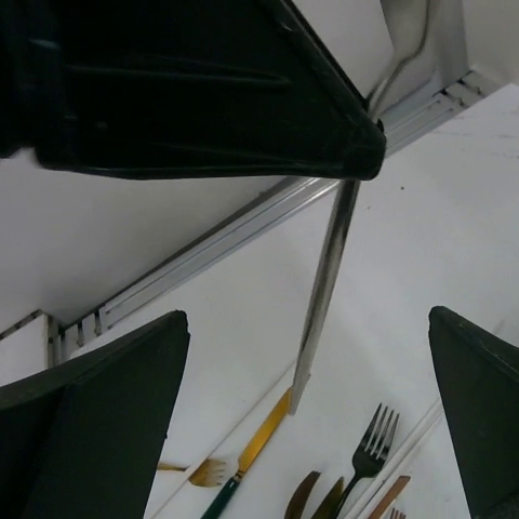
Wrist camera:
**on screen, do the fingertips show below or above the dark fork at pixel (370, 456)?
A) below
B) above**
B

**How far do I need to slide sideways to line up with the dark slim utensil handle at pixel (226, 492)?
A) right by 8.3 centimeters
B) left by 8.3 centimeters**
B

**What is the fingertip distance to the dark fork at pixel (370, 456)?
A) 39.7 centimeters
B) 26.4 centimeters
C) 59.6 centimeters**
B

